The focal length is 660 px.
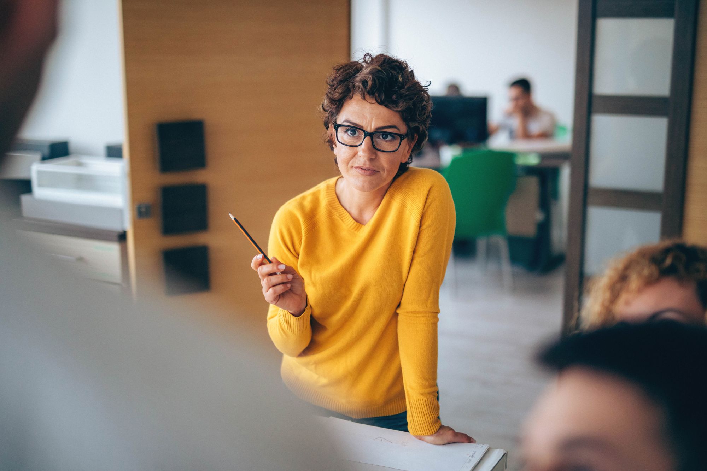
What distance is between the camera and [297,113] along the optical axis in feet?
9.71

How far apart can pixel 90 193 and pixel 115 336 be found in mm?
2725

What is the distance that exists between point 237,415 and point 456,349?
3523mm

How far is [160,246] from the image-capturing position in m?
2.71

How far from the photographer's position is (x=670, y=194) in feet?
9.59

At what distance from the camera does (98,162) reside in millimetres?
3139

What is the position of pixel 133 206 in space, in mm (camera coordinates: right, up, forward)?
(-873, 114, 2631)

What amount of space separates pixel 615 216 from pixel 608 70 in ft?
2.23

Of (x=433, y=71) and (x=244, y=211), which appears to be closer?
(x=244, y=211)

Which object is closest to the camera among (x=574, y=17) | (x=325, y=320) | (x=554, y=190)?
(x=325, y=320)

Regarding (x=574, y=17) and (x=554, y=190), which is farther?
(x=574, y=17)

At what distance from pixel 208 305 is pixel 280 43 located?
3.85 feet

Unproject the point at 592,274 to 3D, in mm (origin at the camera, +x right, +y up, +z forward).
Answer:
(1181, -194, 3273)

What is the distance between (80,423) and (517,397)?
308 cm

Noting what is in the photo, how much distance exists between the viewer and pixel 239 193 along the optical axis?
9.40 ft

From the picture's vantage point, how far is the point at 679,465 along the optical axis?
0.93ft

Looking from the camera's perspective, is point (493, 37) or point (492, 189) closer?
point (492, 189)

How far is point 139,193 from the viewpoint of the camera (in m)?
2.63

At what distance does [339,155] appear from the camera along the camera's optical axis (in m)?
1.37

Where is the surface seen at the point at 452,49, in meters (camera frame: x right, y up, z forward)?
(1.34, 2.51, 8.95)

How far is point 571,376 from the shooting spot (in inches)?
12.4

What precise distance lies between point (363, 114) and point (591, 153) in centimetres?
213

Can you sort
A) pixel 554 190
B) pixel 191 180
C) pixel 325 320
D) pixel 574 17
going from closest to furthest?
pixel 325 320, pixel 191 180, pixel 554 190, pixel 574 17
